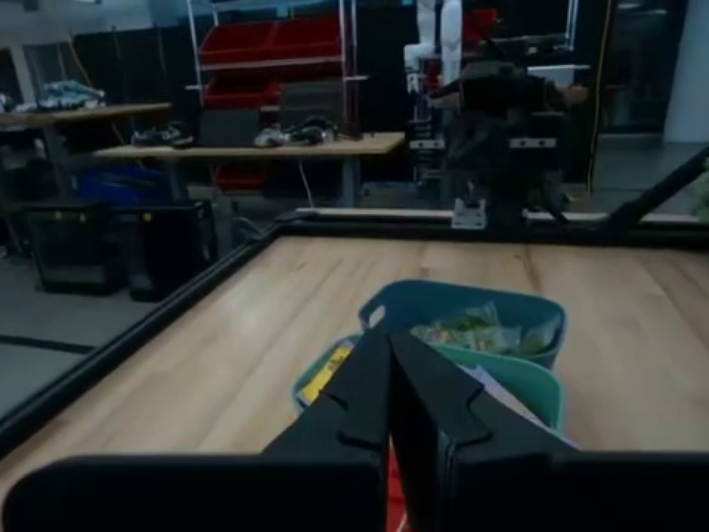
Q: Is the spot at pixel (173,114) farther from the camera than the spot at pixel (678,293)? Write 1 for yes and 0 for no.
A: 1
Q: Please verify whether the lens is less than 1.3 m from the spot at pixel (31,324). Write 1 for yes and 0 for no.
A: 0
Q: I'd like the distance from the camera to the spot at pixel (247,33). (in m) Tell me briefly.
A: 3.56 m or so.
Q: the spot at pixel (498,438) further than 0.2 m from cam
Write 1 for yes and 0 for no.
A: 0
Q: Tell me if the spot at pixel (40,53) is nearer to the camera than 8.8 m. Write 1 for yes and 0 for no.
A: 1
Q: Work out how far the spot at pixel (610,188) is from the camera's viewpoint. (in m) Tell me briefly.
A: Approximately 3.58 m.
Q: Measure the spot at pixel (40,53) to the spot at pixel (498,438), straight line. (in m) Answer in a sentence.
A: I'd say 5.33 m.
